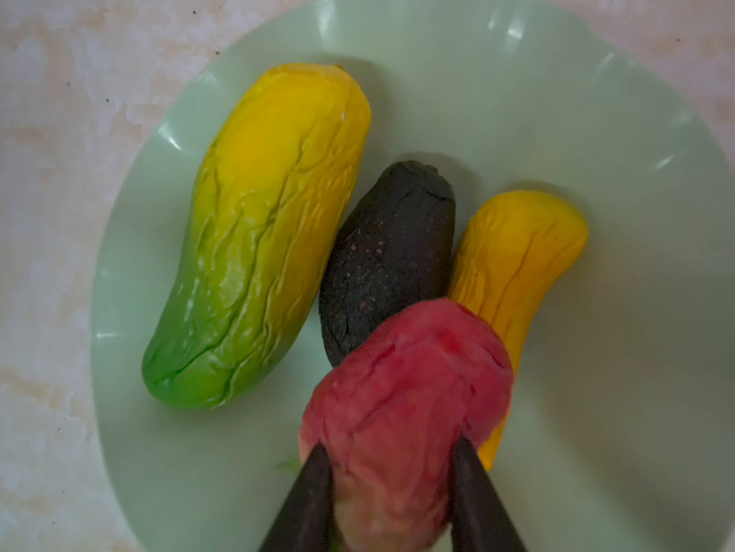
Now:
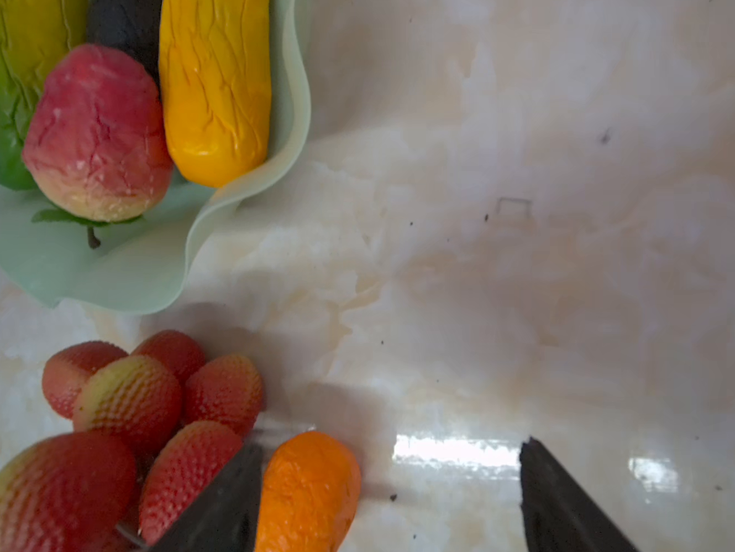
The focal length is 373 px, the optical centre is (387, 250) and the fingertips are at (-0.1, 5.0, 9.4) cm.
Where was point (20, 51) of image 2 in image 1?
[286, 290]
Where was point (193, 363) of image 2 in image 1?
out of view
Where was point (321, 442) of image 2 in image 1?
out of view
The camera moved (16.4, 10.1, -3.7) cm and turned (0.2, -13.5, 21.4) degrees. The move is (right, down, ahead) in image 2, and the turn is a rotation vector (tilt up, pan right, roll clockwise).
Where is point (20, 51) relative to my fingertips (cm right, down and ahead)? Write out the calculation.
Same point in image 1: (286, 290)
Lens distortion: small
With the camera's turn undone = (286, 290) rotated by (-0.2, 13.5, -21.4) degrees = (395, 307)
Shift in x = 395 - 20 = 375 px
Pixels from centre = 395 - 387 = 8 px
Depth = (focal length * move right - pixels from centre * move ahead) / shift = (373 * 16.4 - 8 * (-3.7)) / 375 = (6117.2 - (-29.6)) / 375 = 6146.8 / 375 = 16.4 cm
Right of the camera: about -16.2 cm
Down from the camera: about -8.2 cm
Offset = (right, down, depth) - fingertips = (-16.2, -8.2, 16.4) - (-0.1, 5.0, 9.4) = (-16.1, -13.2, 7.0) cm
If I closed now, would that point be between the fingertips? no
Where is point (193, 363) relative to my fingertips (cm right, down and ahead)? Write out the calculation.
Same point in image 1: out of view, so can't triangulate
Estimated depth: about 18.9 cm
Right of the camera: about -9.9 cm
Down from the camera: about 5.4 cm
Offset = (right, down, depth) - fingertips = (-9.9, 5.4, 18.9) - (-0.1, 5.0, 9.4) = (-9.8, 0.4, 9.5) cm
If I closed now, would that point be between the fingertips? no
